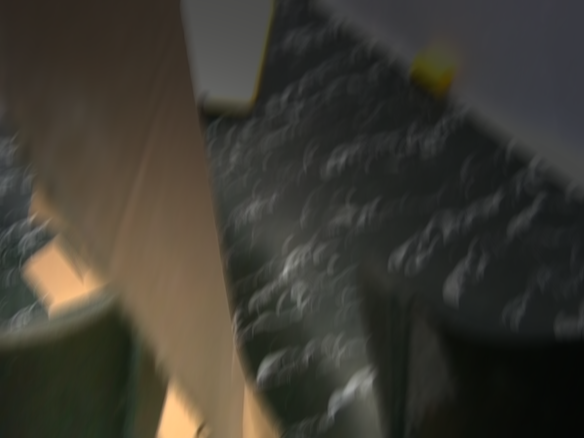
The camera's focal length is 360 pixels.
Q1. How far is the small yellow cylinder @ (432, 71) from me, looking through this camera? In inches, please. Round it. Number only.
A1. 19

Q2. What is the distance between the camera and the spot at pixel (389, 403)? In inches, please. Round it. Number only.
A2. 4

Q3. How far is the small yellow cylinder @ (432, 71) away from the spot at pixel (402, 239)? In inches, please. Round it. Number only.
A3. 10

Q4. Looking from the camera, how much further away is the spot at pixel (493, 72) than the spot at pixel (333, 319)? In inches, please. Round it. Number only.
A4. 3

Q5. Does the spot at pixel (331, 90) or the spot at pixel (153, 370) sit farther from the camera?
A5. spot at pixel (331, 90)

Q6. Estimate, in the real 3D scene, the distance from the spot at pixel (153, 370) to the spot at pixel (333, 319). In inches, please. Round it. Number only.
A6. 10

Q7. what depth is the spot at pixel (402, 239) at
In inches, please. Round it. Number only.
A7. 15

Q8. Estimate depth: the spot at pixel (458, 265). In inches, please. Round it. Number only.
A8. 14

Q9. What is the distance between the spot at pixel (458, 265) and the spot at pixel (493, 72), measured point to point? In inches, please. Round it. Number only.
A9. 10

